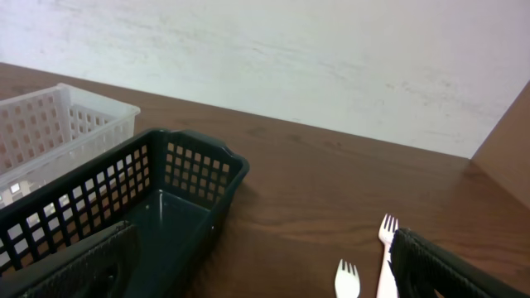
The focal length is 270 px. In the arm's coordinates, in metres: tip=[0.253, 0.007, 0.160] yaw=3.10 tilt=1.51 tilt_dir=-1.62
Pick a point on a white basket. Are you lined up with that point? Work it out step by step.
White basket: pixel (65, 123)
Where the gripper would land, going straight down: below the image
Offset right in the image ≈ -0.248 m
Offset up in the image ≈ 0.252 m
Image right, in the arm's axes = (cos(yaw), sin(yaw)) = (cos(3.10), sin(3.10)) = (-0.999, 0.042)
Image up, in the arm's axes = (-sin(yaw), cos(yaw)) = (-0.042, -0.999)
Move = offset right × image right + offset up × image up = -0.248 × (-0.999, 0.042) + 0.252 × (-0.042, -0.999) = (0.237, -0.262) m
Target = tip + move = (0.253, 0.007) + (0.237, -0.262) = (0.490, -0.255) m
Distance to move = √(0.237² + (-0.262)²) = 0.353 m
Lined up (within 0.02 m)? 0.353 ≥ 0.02, so no
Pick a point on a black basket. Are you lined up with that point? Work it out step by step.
Black basket: pixel (161, 183)
Where the gripper would land, going straight down: below the image
Offset right in the image ≈ -0.109 m
Offset up in the image ≈ 0.207 m
Image right, in the arm's axes = (cos(yaw), sin(yaw)) = (cos(3.10), sin(3.10)) = (-0.999, 0.042)
Image up, in the arm's axes = (-sin(yaw), cos(yaw)) = (-0.042, -0.999)
Move = offset right × image right + offset up × image up = -0.109 × (-0.999, 0.042) + 0.207 × (-0.042, -0.999) = (0.100, -0.211) m
Target = tip + move = (0.253, 0.007) + (0.100, -0.211) = (0.353, -0.204) m
Distance to move = √(0.100² + (-0.211)²) = 0.233 m
Lined up (within 0.02 m)? 0.233 ≥ 0.02, so no
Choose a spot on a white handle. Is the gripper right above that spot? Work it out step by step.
White handle: pixel (387, 281)
Where the gripper would land, going straight down: below the image
Offset right in the image ≈ 0.167 m
Offset up in the image ≈ 0.126 m
Image right, in the arm's axes = (cos(yaw), sin(yaw)) = (cos(3.10), sin(3.10)) = (-0.999, 0.042)
Image up, in the arm's axes = (-sin(yaw), cos(yaw)) = (-0.042, -0.999)
Move = offset right × image right + offset up × image up = 0.167 × (-0.999, 0.042) + 0.126 × (-0.042, -0.999) = (-0.172, -0.119) m
Target = tip + move = (0.253, 0.007) + (-0.172, -0.119) = (0.081, -0.112) m
Distance to move = √((-0.172)² + (-0.119)²) = 0.209 m
Lined up (within 0.02 m)? 0.209 ≥ 0.02, so no
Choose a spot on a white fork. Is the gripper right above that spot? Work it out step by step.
White fork: pixel (346, 277)
Where the gripper would land, going straight down: below the image
Offset right in the image ≈ 0.119 m
Offset up in the image ≈ 0.123 m
Image right, in the arm's axes = (cos(yaw), sin(yaw)) = (cos(3.10), sin(3.10)) = (-0.999, 0.042)
Image up, in the arm's axes = (-sin(yaw), cos(yaw)) = (-0.042, -0.999)
Move = offset right × image right + offset up × image up = 0.119 × (-0.999, 0.042) + 0.123 × (-0.042, -0.999) = (-0.124, -0.118) m
Target = tip + move = (0.253, 0.007) + (-0.124, -0.118) = (0.129, -0.111) m
Distance to move = √((-0.124)² + (-0.118)²) = 0.171 m
Lined up (within 0.02 m)? 0.171 ≥ 0.02, so no
